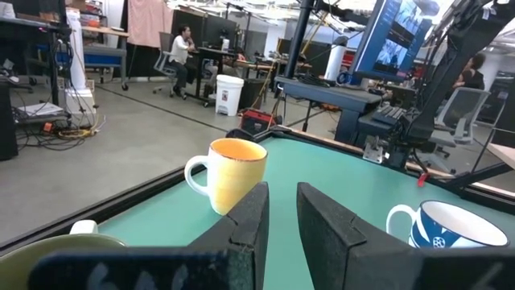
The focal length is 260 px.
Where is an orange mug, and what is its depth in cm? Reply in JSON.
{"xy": [229, 174], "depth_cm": 36.8}
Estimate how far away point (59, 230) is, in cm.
30.5
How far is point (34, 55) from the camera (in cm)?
321.0
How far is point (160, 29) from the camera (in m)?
4.76
